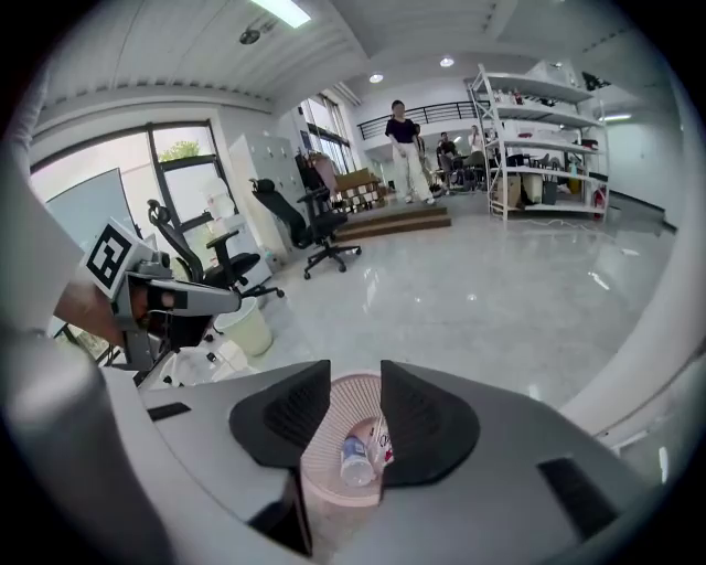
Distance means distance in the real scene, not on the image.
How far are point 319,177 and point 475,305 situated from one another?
3338 mm

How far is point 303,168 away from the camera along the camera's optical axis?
2508mm

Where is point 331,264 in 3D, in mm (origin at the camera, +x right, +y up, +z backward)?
(-281, 189, -1840)

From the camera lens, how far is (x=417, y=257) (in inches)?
55.87

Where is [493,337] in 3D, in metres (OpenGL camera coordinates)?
(0.580, -0.237, -0.572)

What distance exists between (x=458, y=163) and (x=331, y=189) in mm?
2881

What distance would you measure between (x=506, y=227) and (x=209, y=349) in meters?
3.15

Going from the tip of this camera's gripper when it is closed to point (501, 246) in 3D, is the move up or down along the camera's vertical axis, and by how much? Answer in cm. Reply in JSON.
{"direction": "up", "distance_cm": 35.7}

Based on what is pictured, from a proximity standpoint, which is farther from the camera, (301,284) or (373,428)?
(301,284)

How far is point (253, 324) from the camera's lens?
797 millimetres

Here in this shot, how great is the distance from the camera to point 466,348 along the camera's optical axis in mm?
584

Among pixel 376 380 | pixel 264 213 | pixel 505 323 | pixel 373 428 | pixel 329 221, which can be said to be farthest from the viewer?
pixel 264 213

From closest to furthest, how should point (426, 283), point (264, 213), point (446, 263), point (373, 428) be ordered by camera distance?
point (373, 428)
point (426, 283)
point (446, 263)
point (264, 213)

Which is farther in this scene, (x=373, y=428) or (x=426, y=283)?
(x=426, y=283)

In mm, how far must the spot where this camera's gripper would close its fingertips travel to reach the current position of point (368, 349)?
677

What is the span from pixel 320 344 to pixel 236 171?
2556 mm

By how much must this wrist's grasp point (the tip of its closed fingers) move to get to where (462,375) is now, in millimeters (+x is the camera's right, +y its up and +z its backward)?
(388, -288, -389)

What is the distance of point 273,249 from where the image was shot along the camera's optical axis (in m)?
2.29

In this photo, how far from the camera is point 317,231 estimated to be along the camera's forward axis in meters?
1.44

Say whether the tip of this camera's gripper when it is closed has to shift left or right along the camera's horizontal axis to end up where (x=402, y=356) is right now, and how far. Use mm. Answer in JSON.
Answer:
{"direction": "right", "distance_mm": 195}

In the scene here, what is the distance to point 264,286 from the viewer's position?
1850 mm

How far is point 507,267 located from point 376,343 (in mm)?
1046

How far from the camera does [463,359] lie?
547mm

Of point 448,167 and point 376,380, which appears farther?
point 448,167

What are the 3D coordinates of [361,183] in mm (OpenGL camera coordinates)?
(88, 1901, -2985)

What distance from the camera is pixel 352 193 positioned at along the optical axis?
3112 mm

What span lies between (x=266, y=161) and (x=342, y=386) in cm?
266.7
